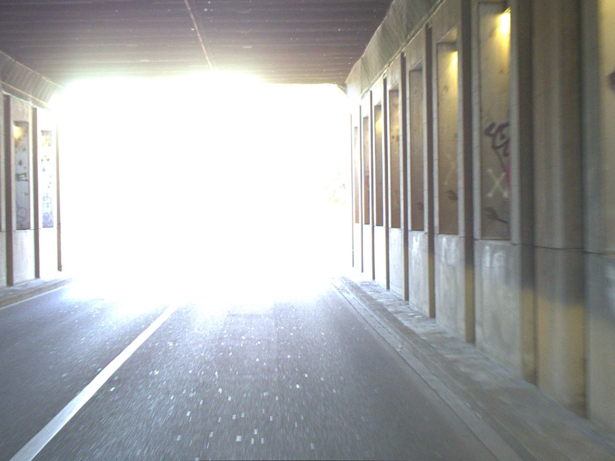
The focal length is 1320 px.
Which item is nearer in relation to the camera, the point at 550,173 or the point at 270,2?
the point at 550,173

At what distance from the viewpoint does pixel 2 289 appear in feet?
79.7

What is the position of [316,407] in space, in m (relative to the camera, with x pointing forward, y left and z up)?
(10.18, -0.07, -1.36)

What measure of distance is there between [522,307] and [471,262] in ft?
9.82

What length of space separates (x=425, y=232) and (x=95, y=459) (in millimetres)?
11765

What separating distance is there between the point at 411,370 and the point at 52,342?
4.74 metres

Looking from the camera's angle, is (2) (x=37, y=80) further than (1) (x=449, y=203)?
Yes

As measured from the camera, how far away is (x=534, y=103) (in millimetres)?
10891

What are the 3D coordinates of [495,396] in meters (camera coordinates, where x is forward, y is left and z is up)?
(10.41, -1.48, -1.30)

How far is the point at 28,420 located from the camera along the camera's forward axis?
9.47 m

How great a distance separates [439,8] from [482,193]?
3.77 metres

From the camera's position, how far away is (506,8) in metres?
12.8

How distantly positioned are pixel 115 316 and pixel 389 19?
659 centimetres

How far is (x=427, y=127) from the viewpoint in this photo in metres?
19.2

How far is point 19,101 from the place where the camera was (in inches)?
1030

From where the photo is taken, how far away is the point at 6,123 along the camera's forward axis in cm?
2532

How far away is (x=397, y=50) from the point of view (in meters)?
22.5

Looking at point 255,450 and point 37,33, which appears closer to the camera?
point 255,450

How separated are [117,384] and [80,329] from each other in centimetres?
588

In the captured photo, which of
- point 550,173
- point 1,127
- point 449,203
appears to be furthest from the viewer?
point 1,127

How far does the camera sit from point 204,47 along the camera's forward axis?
24712mm

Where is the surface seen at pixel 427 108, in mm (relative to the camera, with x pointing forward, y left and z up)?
(19227, -1744, 1764)

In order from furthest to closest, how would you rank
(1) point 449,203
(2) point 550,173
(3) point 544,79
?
(1) point 449,203 → (3) point 544,79 → (2) point 550,173
